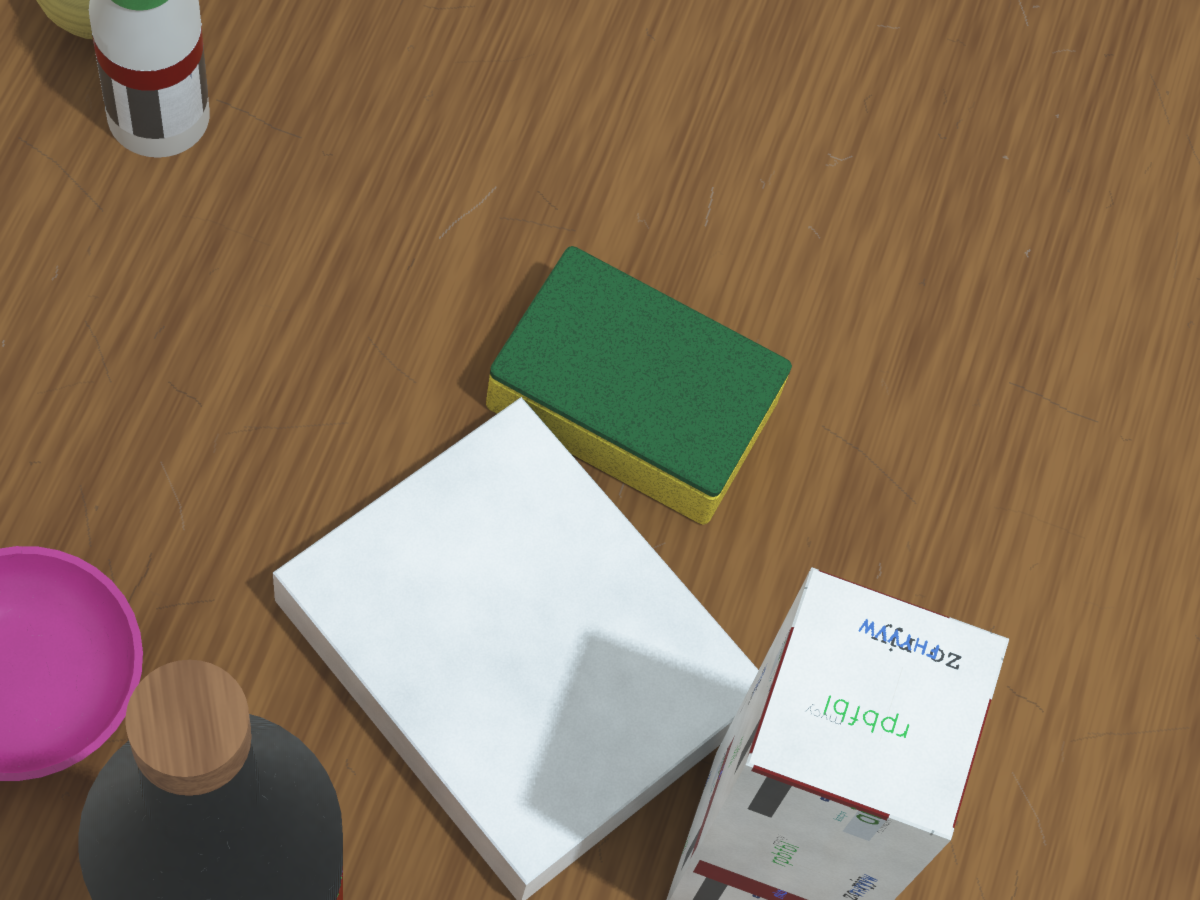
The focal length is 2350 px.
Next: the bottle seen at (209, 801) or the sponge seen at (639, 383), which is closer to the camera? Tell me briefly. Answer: The bottle is the nearer one.
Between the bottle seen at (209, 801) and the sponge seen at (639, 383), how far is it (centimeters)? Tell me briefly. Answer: It comes to 36.3 cm.
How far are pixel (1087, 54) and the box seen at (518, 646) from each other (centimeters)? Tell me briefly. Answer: 39.2 cm
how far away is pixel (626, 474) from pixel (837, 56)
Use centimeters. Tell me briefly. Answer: About 23.0 cm apart.
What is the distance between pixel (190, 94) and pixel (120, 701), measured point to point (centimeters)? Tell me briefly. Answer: Straight line: 25.1 cm.
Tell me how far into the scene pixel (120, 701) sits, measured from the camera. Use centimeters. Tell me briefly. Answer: Pixel (120, 701) sits about 86.8 cm away.
